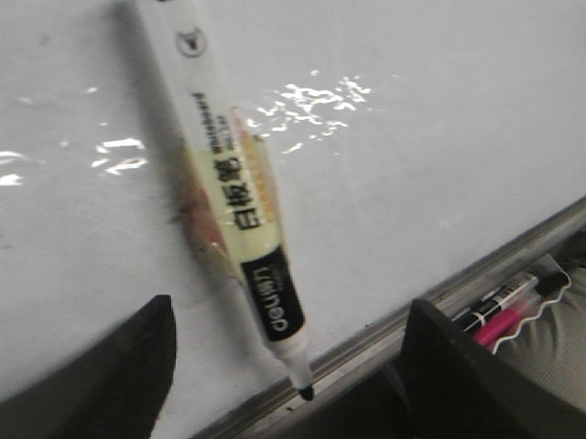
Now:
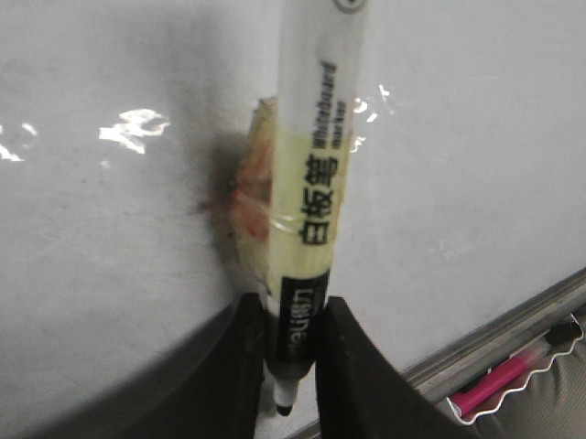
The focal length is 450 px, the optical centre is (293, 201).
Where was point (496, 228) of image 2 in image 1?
[461, 187]
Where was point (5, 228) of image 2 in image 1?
[69, 214]
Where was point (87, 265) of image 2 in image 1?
[129, 238]
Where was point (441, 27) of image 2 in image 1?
[392, 23]
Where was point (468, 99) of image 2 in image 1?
[423, 79]
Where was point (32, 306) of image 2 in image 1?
[93, 271]
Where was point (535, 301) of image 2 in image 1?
[506, 248]
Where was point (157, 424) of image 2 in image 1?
on the gripper
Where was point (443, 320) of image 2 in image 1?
[421, 269]
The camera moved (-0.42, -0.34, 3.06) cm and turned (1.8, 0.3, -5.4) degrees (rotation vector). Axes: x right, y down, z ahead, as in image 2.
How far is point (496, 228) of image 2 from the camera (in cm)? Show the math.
Match in image 1: (461, 187)
Lens distortion: small
Corrected for the turn = (461, 187) rotated by (-1.8, -0.3, 5.4) degrees = (458, 217)
Shift in x = 458 - 496 = -38 px
Pixels from centre = 458 - 293 = 165 px
Depth = (focal length × move right - pixels from centre × move ahead) / shift = (450 × (-0.42) - 165 × 3.06) / (-38) = (-189 - 504.9) / (-38) = -693.9 / (-38) = 18.3 cm
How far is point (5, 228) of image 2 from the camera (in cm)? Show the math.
Match in image 1: (69, 214)
Lens distortion: small
Corrected for the turn = (69, 214) rotated by (-1.8, -0.3, 5.4) degrees = (65, 207)
Shift in x = 65 - 5 = 60 px
Pixels from centre = 65 - 293 = -228 px
Depth = (focal length × move right - pixels from centre × move ahead) / shift = (450 × (-0.42) - (-228) × 3.06) / 60 = (-189 - (-697.68)) / 60 = 508.68 / 60 = 8.5 cm
